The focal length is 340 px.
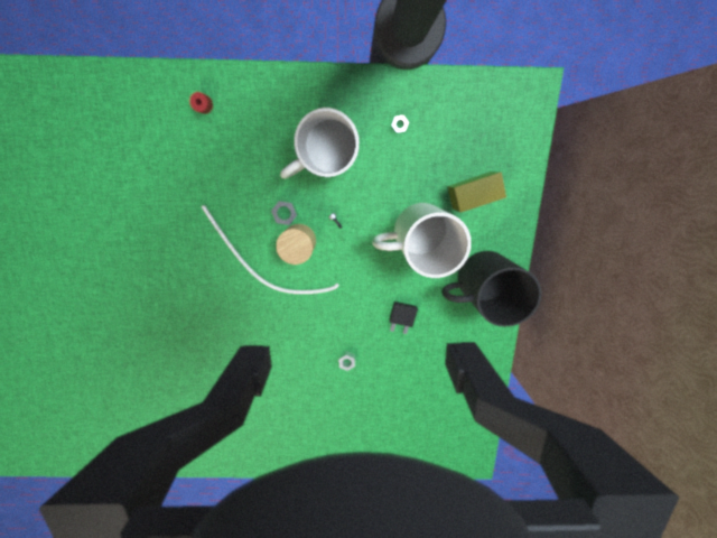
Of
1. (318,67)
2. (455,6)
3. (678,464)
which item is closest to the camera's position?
(318,67)

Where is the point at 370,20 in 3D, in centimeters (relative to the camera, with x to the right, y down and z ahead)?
(4.2, -87.7, 119.6)

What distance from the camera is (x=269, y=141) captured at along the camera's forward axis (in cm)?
47.6

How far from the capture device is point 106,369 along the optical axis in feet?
1.905

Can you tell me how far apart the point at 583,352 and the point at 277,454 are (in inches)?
25.66

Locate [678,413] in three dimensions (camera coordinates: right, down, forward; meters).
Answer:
(0.473, 0.213, 0.500)

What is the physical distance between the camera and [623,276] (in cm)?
60.6

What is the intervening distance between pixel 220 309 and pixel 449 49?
1.226m

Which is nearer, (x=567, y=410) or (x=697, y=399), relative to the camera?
(x=697, y=399)

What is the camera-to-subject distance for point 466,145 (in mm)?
479

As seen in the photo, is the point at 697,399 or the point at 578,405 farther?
the point at 578,405

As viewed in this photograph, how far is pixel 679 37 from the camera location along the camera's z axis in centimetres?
122.0

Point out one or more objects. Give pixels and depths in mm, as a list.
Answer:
- mug [428,240]: 515 mm
- cylinder [296,243]: 473 mm
- block [476,191]: 460 mm
- nut [279,216]: 496 mm
- bolt [335,220]: 501 mm

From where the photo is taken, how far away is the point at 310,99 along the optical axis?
46.0 centimetres

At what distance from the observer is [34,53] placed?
1.215m

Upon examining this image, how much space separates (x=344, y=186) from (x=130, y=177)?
309 mm

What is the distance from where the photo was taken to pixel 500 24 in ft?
3.946

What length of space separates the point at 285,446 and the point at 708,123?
0.832 metres
